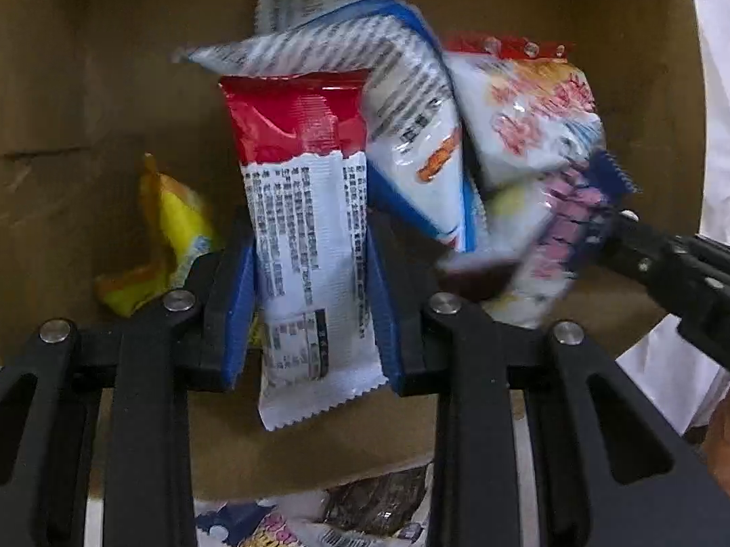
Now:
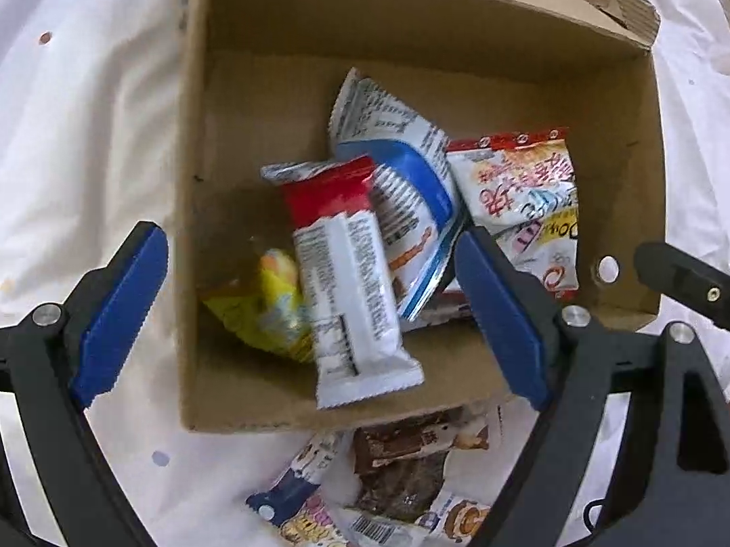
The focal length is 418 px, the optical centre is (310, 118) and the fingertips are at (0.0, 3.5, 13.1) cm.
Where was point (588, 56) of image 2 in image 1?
out of view
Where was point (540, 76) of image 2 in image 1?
out of view
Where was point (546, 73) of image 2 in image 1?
out of view
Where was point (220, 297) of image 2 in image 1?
[125, 288]
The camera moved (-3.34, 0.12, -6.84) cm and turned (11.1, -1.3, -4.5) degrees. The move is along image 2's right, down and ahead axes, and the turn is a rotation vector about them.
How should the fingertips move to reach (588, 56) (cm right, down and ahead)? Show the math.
Match in image 1: out of view, so can't triangulate
Depth ≈ 23.1 cm
Right of the camera ≈ 18.5 cm
Down from the camera ≈ -4.1 cm
From the fingertips = (right, down, depth) - fingertips = (18.5, -4.1, 23.1) - (0.0, 3.5, 13.1) = (18.5, -7.6, 10.0) cm
Would the fingertips close on that exact spot? no
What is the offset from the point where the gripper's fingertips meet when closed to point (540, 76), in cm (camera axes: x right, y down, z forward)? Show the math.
Match in image 1: out of view, so can't triangulate
Depth ≈ 27.7 cm
Right of the camera ≈ 17.1 cm
Down from the camera ≈ -3.1 cm
From the fingertips = (right, down, depth) - fingertips = (17.1, -3.1, 27.7) - (0.0, 3.5, 13.1) = (17.1, -6.6, 14.6) cm
Would the fingertips close on that exact spot? no
